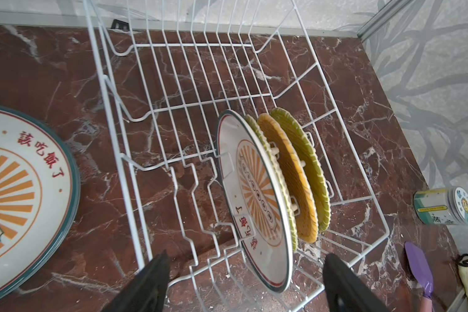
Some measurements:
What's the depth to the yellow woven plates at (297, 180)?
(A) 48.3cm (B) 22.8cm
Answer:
B
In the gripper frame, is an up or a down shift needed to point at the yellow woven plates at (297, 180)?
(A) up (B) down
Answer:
B
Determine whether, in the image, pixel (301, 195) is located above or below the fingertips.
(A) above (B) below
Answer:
A
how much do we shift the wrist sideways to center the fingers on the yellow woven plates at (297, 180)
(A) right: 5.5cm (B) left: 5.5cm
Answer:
A
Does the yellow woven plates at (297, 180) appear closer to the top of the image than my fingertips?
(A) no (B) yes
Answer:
B
